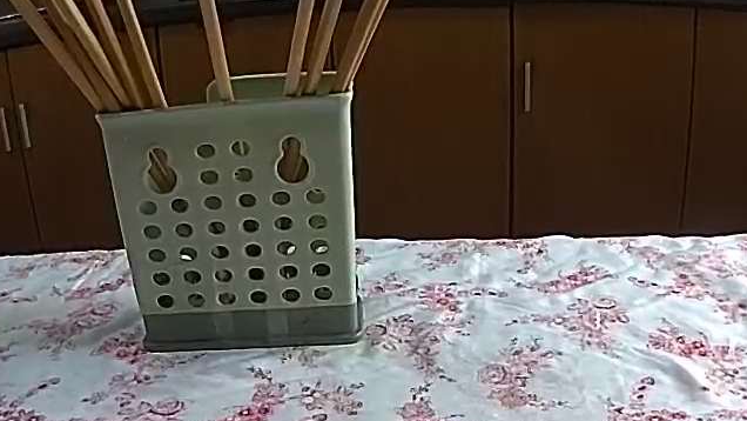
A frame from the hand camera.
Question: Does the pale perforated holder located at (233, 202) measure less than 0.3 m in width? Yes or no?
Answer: Yes

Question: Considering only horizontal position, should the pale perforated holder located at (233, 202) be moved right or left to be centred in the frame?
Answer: right

